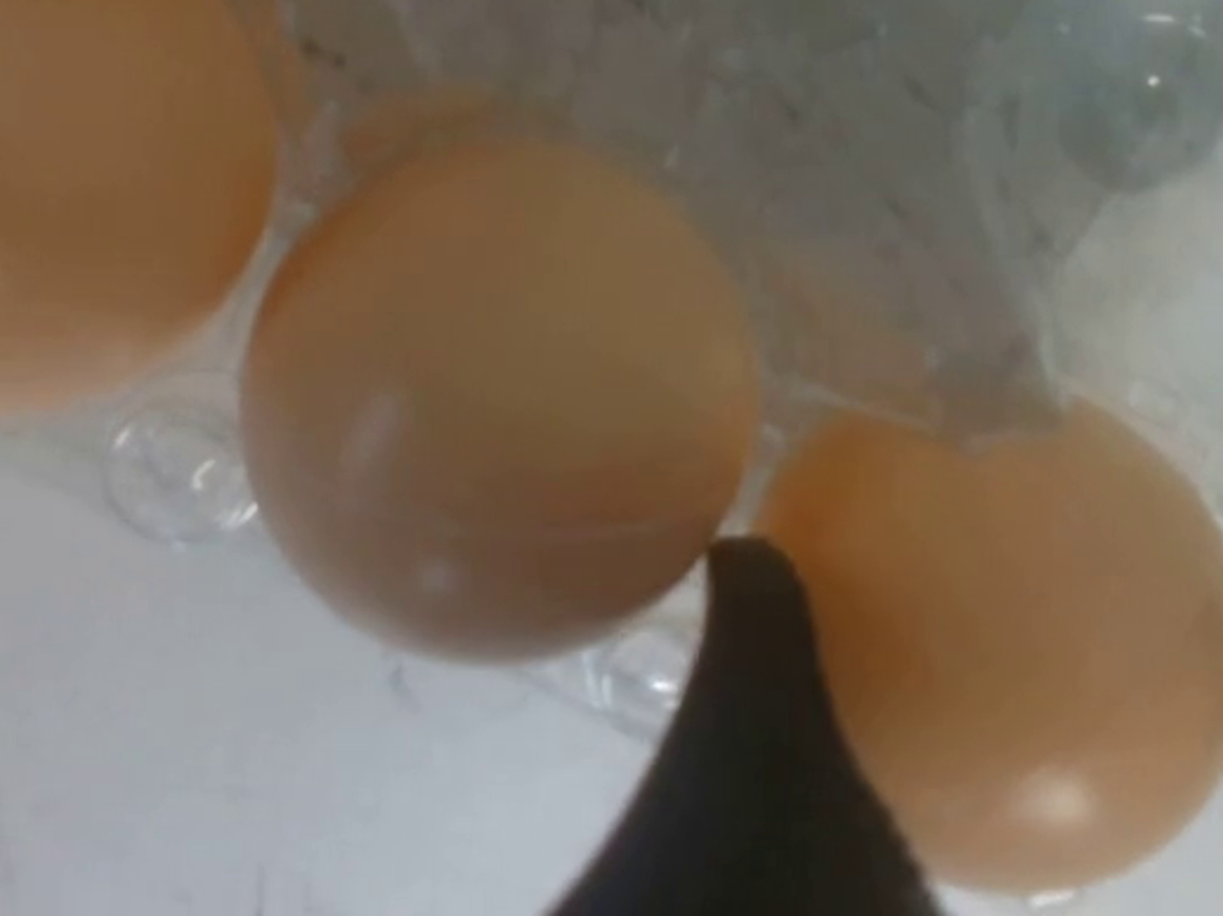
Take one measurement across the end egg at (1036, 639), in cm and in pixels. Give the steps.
True size: about 3.9 cm
Opposite edges: (952, 439), (1132, 865)
Size in the image = sqrt((1132 - 952)^2 + (865 - 439)^2) = 462 px
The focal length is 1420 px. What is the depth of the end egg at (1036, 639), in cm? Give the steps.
Depth = focal length * true size / size in the image = 1420 * 3.9 / 462 = 12.0 cm
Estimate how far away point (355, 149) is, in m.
0.150
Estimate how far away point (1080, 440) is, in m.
0.129
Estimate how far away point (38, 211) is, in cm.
10.8
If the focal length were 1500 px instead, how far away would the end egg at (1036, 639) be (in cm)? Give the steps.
Depth = focal length * true size / size in the image = 1500 * 3.9 / 462 = 12.7 cm
